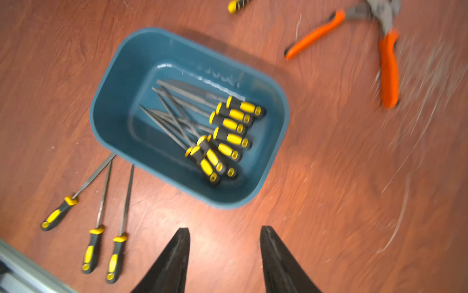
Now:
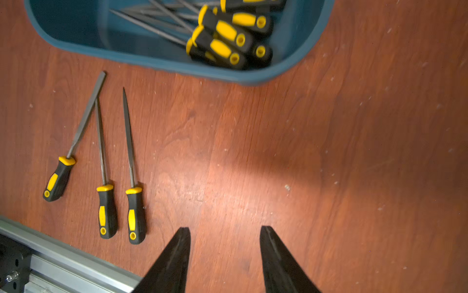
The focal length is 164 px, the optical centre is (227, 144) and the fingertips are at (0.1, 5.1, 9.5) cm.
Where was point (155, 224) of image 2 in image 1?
[129, 269]
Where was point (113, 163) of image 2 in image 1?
[109, 212]
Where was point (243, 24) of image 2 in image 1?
[224, 153]
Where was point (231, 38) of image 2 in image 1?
[214, 163]
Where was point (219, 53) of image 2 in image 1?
[204, 170]
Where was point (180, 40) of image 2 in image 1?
[183, 145]
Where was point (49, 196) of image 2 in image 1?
[46, 227]
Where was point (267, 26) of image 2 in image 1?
[237, 158]
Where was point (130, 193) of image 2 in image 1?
[116, 241]
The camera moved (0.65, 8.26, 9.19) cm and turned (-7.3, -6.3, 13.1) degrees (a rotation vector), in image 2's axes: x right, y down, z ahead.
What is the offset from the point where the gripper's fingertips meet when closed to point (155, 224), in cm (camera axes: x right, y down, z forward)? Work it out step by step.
Same point in image 1: (129, 269)
Lens distortion: small, but non-square pixels can throw off triangulation
Estimated depth ≈ 20.5 cm
Right of the camera ≈ -9.0 cm
Down from the camera ≈ 9.3 cm
From the fingertips = (right, down, depth) − fingertips = (-9.0, 9.3, 20.5) − (0.1, 5.1, 9.5) = (-9.1, 4.2, 11.0) cm
Between the fingers? no
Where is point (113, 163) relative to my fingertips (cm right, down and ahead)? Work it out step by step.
Same point in image 1: (109, 212)
Lens distortion: small, but non-square pixels can throw off triangulation
Estimated depth ≈ 21.0 cm
Right of the camera = (x − centre x) × depth / focal length = (113 − 227) × 21.0 / 164 = -14.6 cm
Down from the camera = (y − centre y) × depth / focal length = (163 − 144) × 21.0 / 164 = 2.4 cm
From the fingertips = (right, down, depth) − fingertips = (-14.6, 2.4, 21.0) − (0.1, 5.1, 9.5) = (-14.7, -2.7, 11.5) cm
Between the fingers? no
